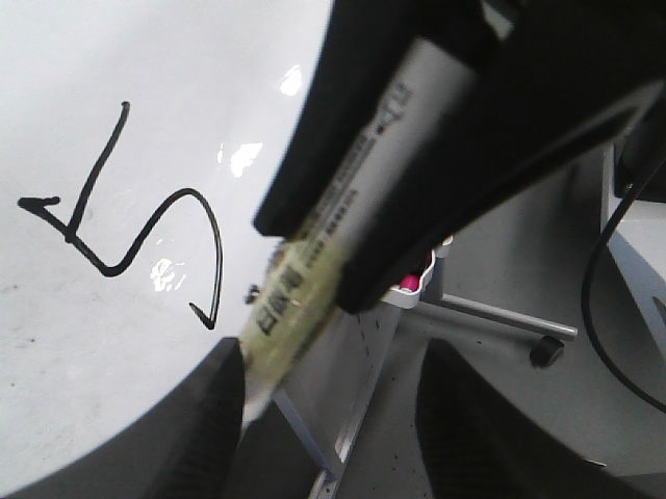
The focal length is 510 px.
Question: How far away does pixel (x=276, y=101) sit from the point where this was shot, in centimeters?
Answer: 31.9

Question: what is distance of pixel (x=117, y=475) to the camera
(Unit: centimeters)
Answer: 6.4

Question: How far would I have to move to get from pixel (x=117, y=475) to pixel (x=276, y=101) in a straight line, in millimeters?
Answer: 277

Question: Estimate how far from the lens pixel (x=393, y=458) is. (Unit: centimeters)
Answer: 102.9

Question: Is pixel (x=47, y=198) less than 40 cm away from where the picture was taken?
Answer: Yes

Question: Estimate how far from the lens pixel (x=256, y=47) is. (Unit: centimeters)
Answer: 32.1

